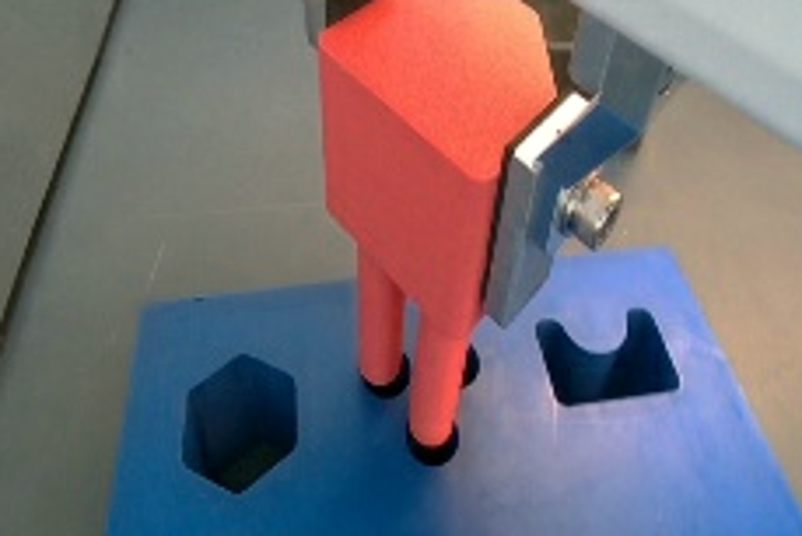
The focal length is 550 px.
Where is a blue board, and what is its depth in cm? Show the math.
Pixel: (614, 530)
Edge pixels: (113, 506), (793, 506)
Apparent size = 793 − 113 = 680 px
True size ≈ 22.8 cm
Distance from the camera = focal length × true size / apparent size = 550 × 22.8 / 680 = 18.4 cm
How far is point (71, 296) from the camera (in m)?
0.287
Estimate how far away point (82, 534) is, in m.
0.225
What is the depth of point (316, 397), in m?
0.201
